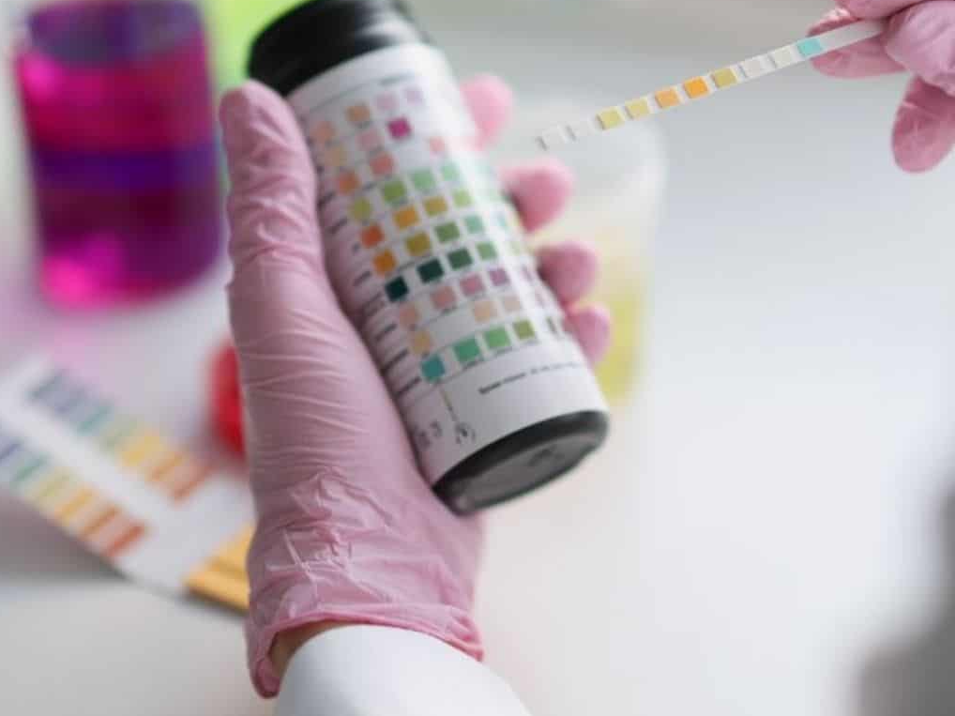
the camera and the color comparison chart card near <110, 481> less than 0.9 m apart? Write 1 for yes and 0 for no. 1
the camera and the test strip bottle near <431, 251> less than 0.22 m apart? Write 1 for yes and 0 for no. 0
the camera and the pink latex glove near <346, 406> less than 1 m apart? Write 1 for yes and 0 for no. 1
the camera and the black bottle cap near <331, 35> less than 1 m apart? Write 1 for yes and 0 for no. 1
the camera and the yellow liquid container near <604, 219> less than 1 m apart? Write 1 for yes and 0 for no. 1
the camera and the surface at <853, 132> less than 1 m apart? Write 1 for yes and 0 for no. 1
